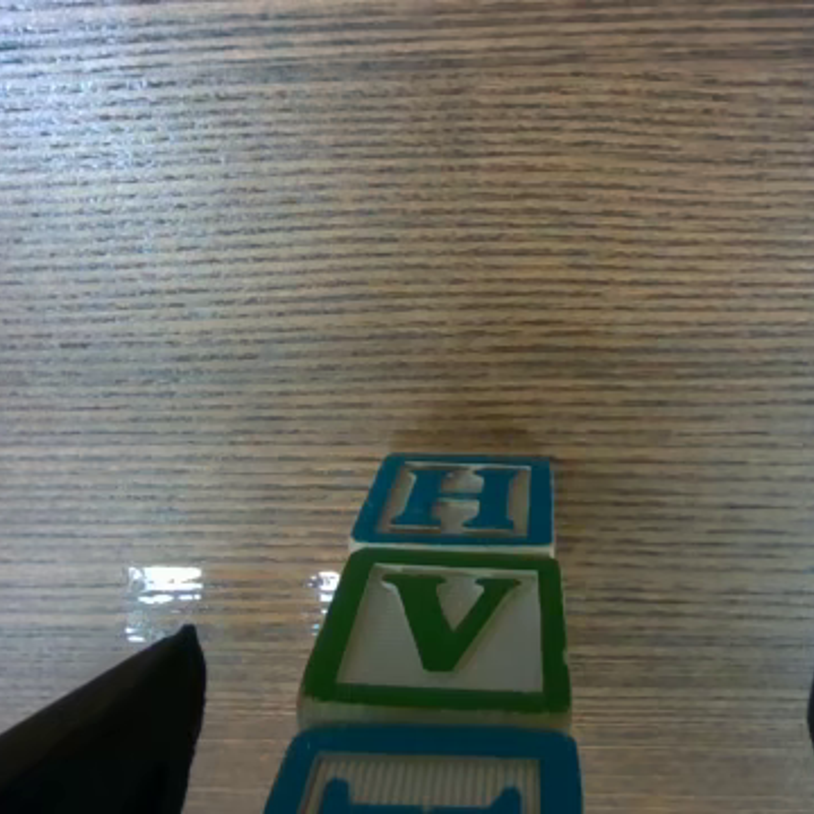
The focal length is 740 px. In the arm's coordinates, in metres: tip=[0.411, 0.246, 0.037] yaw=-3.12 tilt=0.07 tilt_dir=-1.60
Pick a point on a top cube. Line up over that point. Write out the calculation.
Top cube: pixel (451, 500)
Going straight down, the gripper lands at: (506, 508)
Offset right in the picture ≈ -0.009 m
Offset up in the picture ≈ 0.013 m
Picture right, in the arm's axes = (cos(yaw), sin(yaw)) = (cos(-3.12), sin(-3.12)) = (-1.000, -0.022)
Picture up, in the arm's axes = (-sin(yaw), cos(yaw)) = (0.022, -1.000)
Move = offset right · picture right + offset up · picture up = -0.009 · (-1.000, -0.022) + 0.013 · (0.022, -1.000) = (0.009, -0.013) m
Target = tip + move = (0.411, 0.246) + (0.009, -0.013) = (0.420, 0.233) m
Distance to move = √(0.009² + (-0.013)²) = 0.016 m
Lined up before moving (within 0.02 m)? 0.016 < 0.02, so yes
